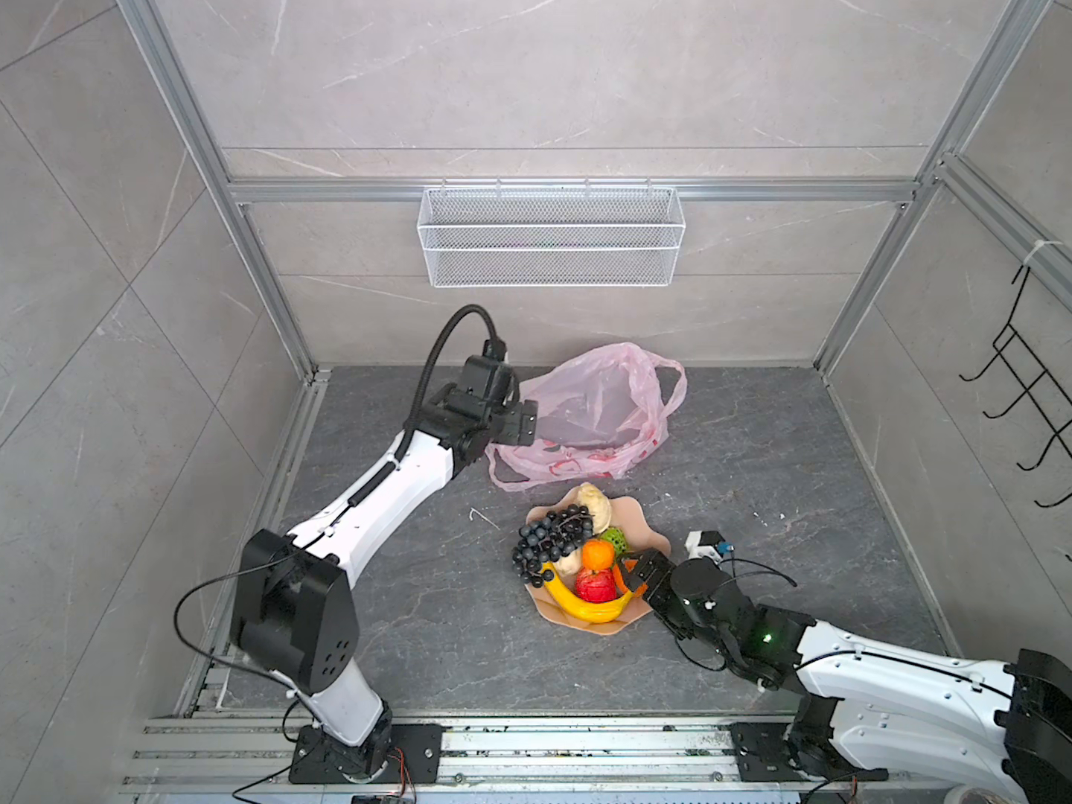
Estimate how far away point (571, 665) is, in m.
0.83
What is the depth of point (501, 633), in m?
0.86
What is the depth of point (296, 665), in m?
0.46
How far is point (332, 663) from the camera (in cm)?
48.0
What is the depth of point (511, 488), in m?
1.01
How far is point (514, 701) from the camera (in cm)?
79.6
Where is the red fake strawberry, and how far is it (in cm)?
(594, 584), 83.2 cm
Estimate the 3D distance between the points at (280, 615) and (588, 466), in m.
0.56
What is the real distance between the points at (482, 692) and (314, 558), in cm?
46.0
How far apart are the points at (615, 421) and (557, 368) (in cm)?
17.9
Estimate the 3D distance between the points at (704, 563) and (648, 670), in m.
0.27
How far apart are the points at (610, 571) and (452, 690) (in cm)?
29.4
